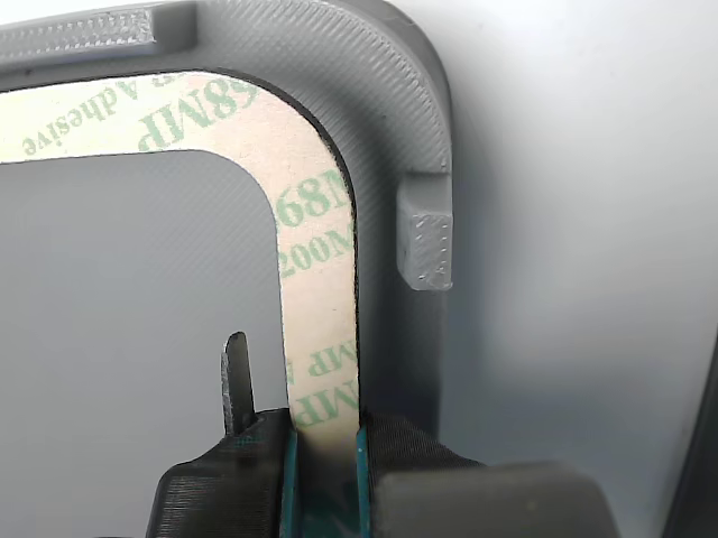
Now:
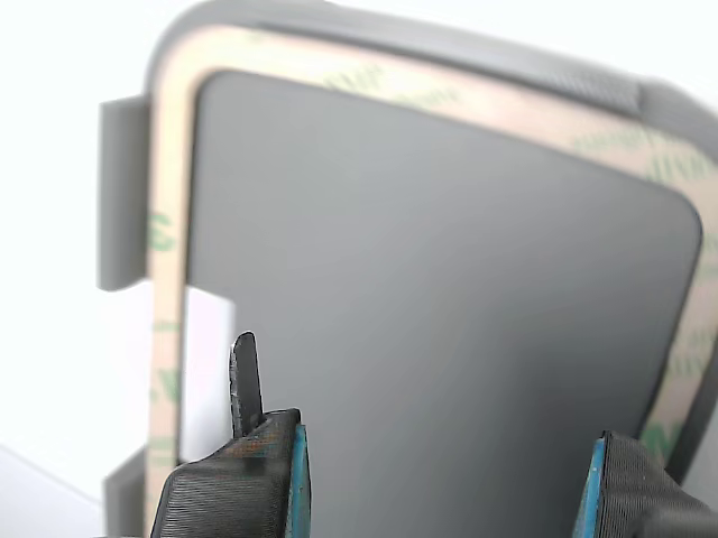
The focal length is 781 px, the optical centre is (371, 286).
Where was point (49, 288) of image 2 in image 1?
out of view
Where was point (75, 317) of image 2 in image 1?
out of view
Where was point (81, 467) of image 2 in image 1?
out of view
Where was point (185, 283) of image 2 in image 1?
out of view
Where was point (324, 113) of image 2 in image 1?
out of view
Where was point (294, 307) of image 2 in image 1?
out of view
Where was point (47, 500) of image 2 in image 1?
out of view
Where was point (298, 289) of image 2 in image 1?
out of view
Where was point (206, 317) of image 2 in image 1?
out of view
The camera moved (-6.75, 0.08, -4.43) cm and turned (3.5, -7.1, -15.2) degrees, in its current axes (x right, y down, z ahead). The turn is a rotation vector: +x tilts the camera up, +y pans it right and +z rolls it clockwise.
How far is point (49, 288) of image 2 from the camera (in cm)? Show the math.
In image 1: out of view, so can't triangulate
Depth ~ 25.9 cm
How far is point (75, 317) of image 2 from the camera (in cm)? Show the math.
In image 1: out of view, so can't triangulate
Depth ~ 25.9 cm
